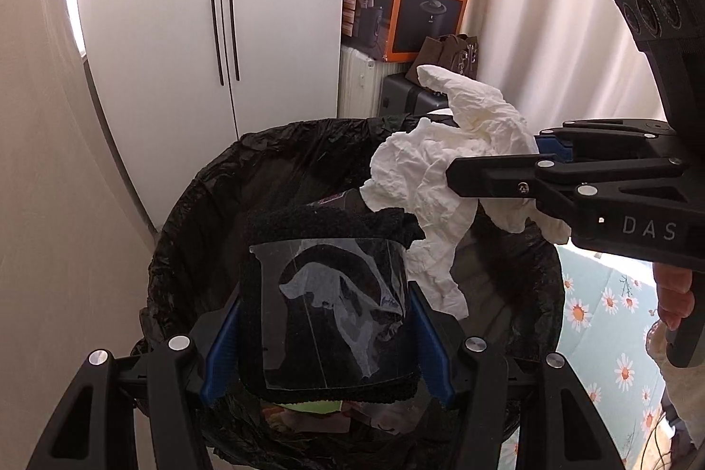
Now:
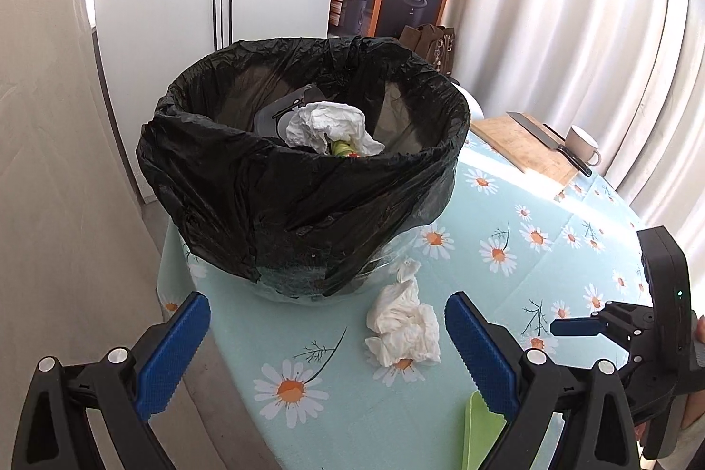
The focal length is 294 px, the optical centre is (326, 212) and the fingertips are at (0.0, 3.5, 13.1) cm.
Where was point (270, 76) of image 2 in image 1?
[293, 174]
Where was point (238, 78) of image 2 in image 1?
[246, 188]
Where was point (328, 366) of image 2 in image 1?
out of view
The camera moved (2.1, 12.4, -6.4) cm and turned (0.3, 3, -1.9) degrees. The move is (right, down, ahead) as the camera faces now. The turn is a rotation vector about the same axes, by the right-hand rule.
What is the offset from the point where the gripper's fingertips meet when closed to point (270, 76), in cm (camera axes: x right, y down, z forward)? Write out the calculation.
Same point in image 1: (293, 174)
Lens distortion: too large to triangulate
Depth by eye ≈ 30.2 cm
Right of the camera ≈ -6.2 cm
Down from the camera ≈ -15.4 cm
From the fingertips = (right, down, depth) - fingertips = (-6.2, -15.4, 30.2) - (0.0, 3.5, 13.1) = (-6.2, -18.9, 17.1) cm
Is that point where the fingertips would close? no
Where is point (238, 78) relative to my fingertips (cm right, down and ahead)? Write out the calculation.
Same point in image 1: (246, 188)
Lens distortion: too large to triangulate
Depth by eye ≈ 27.5 cm
Right of the camera ≈ -9.2 cm
Down from the camera ≈ -14.1 cm
From the fingertips = (right, down, depth) - fingertips = (-9.2, -14.1, 27.5) - (0.0, 3.5, 13.1) = (-9.2, -17.6, 14.4) cm
Is that point where the fingertips would close? no
